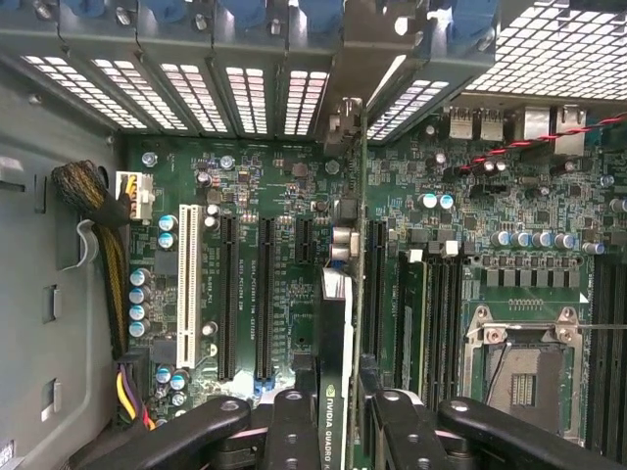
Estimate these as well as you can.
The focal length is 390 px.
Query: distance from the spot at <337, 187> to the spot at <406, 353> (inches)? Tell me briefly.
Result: Taking depth into account, the spot at <337, 187> and the spot at <406, 353> are 4.0 in apart.
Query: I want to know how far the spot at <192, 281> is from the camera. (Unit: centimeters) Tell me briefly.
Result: The distance from the camera to the spot at <192, 281> is 19.8 cm.
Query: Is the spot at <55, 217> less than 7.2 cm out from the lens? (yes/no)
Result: no
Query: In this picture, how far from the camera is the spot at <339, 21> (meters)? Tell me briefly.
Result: The distance from the camera to the spot at <339, 21> is 0.103 m.
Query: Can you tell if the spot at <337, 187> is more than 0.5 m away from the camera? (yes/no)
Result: no
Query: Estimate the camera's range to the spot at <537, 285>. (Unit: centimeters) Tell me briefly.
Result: The z-distance from the camera to the spot at <537, 285> is 22.4 cm.
